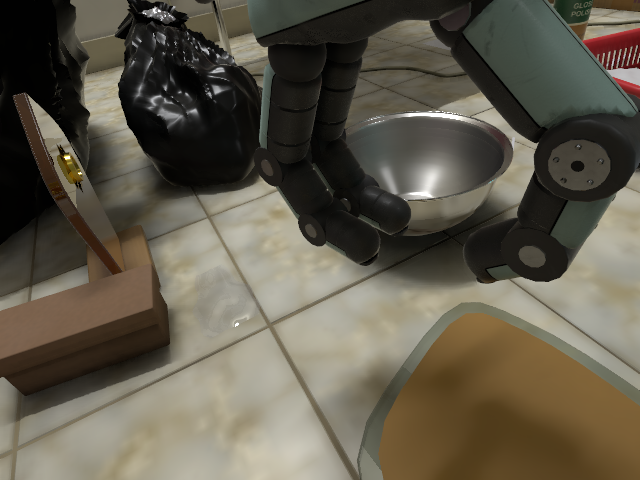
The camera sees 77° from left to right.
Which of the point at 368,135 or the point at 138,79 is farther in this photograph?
the point at 138,79

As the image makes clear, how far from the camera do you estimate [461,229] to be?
1.349 feet

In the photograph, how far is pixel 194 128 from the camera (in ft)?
1.687

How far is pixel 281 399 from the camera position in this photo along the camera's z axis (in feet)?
0.957

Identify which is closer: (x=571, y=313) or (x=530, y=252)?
(x=530, y=252)

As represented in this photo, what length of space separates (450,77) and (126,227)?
61.5 cm

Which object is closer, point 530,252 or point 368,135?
point 530,252

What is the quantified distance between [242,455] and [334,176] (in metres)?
0.190

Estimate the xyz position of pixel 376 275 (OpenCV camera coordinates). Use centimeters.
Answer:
(5.3, 3.3, 37.6)

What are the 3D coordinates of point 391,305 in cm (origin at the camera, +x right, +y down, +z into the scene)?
(6.1, 5.6, 34.6)

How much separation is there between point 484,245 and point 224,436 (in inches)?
8.54

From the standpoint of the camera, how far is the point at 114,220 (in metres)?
0.513

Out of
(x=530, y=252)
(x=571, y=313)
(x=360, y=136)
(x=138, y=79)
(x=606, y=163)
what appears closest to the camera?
(x=606, y=163)

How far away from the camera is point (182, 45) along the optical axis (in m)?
0.552

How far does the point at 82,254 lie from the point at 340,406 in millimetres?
356

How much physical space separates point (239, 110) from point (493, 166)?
1.040 ft

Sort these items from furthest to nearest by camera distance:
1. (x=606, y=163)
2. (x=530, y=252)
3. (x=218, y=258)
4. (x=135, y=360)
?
(x=218, y=258) > (x=135, y=360) > (x=530, y=252) > (x=606, y=163)

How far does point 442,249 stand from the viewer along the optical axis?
0.392m

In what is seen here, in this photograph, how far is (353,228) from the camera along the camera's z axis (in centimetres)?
20.7

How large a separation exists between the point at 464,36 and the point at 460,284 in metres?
0.262

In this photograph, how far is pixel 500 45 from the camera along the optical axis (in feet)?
0.395

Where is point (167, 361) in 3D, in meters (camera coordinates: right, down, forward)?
(-0.125, 0.100, 0.331)

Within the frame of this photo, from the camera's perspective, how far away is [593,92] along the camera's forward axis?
116 mm
